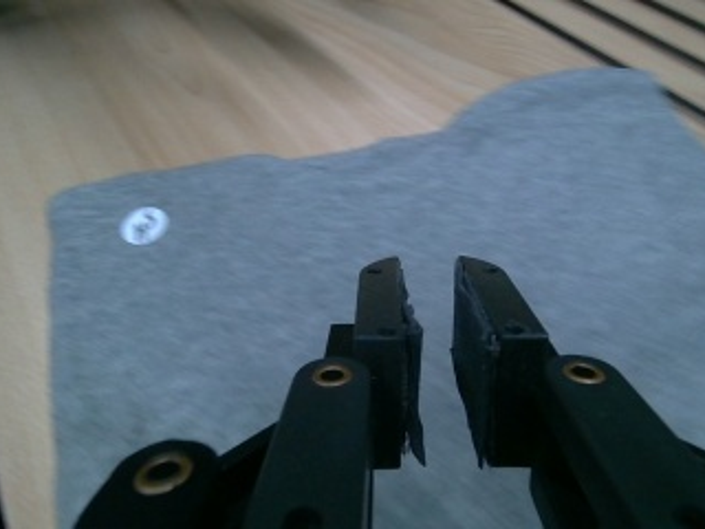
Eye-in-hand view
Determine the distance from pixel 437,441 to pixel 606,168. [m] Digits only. 0.136
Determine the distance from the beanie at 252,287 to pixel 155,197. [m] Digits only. 0.067
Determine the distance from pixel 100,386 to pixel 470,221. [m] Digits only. 0.143
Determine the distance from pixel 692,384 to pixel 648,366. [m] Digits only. 0.014
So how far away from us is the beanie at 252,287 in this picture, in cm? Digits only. 17.7
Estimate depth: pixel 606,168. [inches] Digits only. 7.7
